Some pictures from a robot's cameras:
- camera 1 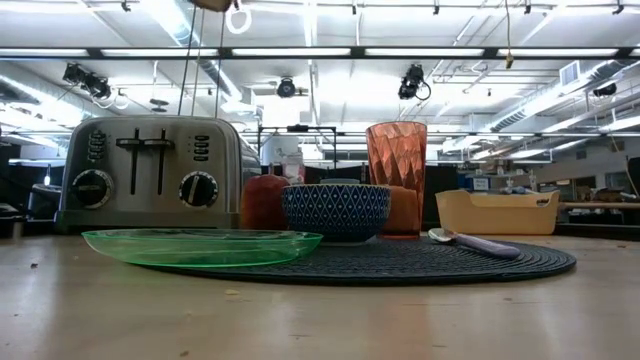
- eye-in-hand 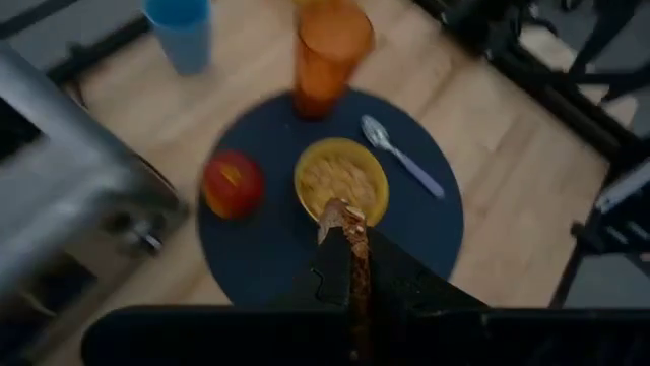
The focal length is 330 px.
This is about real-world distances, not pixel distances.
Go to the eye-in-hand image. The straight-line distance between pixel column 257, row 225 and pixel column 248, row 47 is 28.8 cm.
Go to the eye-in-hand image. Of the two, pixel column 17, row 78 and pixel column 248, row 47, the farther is pixel column 248, row 47.
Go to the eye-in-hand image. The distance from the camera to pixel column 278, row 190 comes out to 45.8 cm.
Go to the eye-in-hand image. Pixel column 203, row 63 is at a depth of 47.2 cm.
